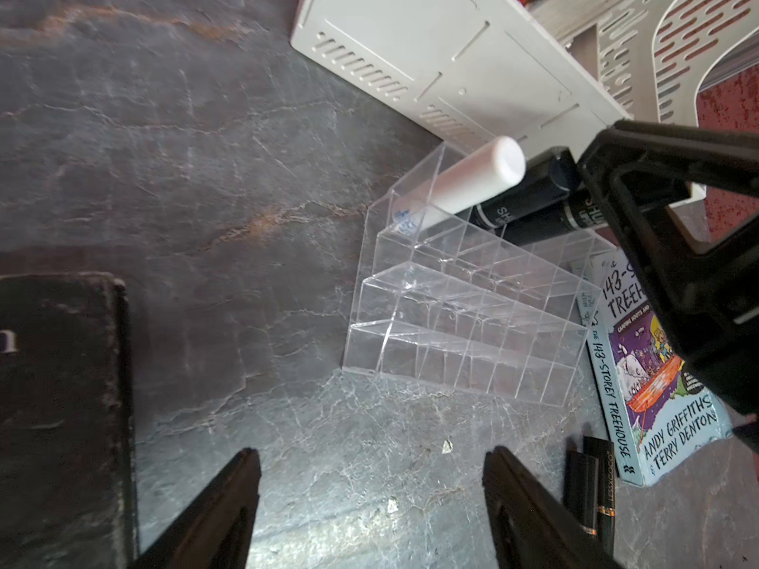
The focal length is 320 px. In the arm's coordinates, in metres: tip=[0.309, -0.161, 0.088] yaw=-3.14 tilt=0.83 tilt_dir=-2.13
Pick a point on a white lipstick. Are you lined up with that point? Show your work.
White lipstick: pixel (476, 177)
Going straight down, the gripper lands at: (294, 418)
Error right in the image ≈ 0.040 m
Error up in the image ≈ 0.093 m
Image right, in the arm's axes = (cos(yaw), sin(yaw)) = (cos(-3.14), sin(-3.14)) = (-1.000, -0.002)
Image up, in the arm's axes = (-sin(yaw), cos(yaw)) = (0.002, -1.000)
Move = error right × image right + error up × image up = 0.040 × (-1.000, -0.002) + 0.093 × (0.002, -1.000) = (-0.040, -0.093) m
Goal = tip + move = (0.309, -0.161) + (-0.040, -0.093) = (0.269, -0.254) m
Distance to move = √((-0.040)² + (-0.093)²) = 0.101 m
Lined up (within 0.02 m)? 0.101 ≥ 0.02, so no
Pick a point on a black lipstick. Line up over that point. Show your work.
Black lipstick: pixel (555, 221)
Going straight down, the gripper lands at: (294, 418)
Error right in the image ≈ 0.092 m
Error up in the image ≈ 0.087 m
Image right, in the arm's axes = (cos(yaw), sin(yaw)) = (cos(-3.14), sin(-3.14)) = (-1.000, -0.002)
Image up, in the arm's axes = (-sin(yaw), cos(yaw)) = (0.002, -1.000)
Move = error right × image right + error up × image up = 0.092 × (-1.000, -0.002) + 0.087 × (0.002, -1.000) = (-0.092, -0.087) m
Goal = tip + move = (0.309, -0.161) + (-0.092, -0.087) = (0.217, -0.248) m
Distance to move = √((-0.092)² + (-0.087)²) = 0.127 m
Lined up already (within 0.02 m)? 0.127 ≥ 0.02, so no
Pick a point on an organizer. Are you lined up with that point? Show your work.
Organizer: pixel (462, 335)
Going straight down, the gripper lands at: (294, 418)
Error right in the image ≈ 0.115 m
Error up in the image ≈ 0.042 m
Image right, in the arm's axes = (cos(yaw), sin(yaw)) = (cos(-3.14), sin(-3.14)) = (-1.000, -0.002)
Image up, in the arm's axes = (-sin(yaw), cos(yaw)) = (0.002, -1.000)
Move = error right × image right + error up × image up = 0.115 × (-1.000, -0.002) + 0.042 × (0.002, -1.000) = (-0.115, -0.042) m
Goal = tip + move = (0.309, -0.161) + (-0.115, -0.042) = (0.194, -0.203) m
Distance to move = √((-0.115)² + (-0.042)²) = 0.122 m
Lined up (within 0.02 m)? 0.122 ≥ 0.02, so no
